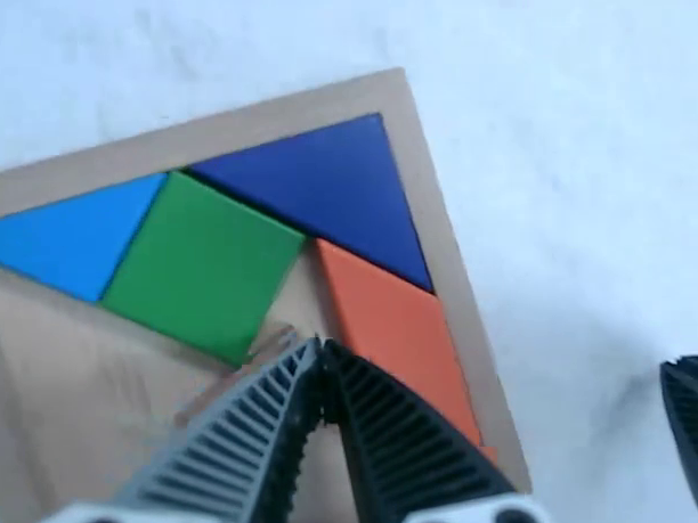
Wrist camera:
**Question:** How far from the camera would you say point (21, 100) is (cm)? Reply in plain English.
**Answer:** From the lens, point (21, 100) is about 13 cm away.

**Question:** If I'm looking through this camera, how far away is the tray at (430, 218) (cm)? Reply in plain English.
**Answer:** Measured from the camera, the tray at (430, 218) is 13 cm away.

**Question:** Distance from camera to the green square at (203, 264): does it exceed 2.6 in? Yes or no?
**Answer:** Yes.

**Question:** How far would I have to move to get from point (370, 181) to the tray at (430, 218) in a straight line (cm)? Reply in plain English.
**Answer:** A straight line from point (370, 181) to the tray at (430, 218) would be 2 cm long.

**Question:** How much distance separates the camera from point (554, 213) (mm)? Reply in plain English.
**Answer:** Looking through the camera, point (554, 213) is about 153 mm away.

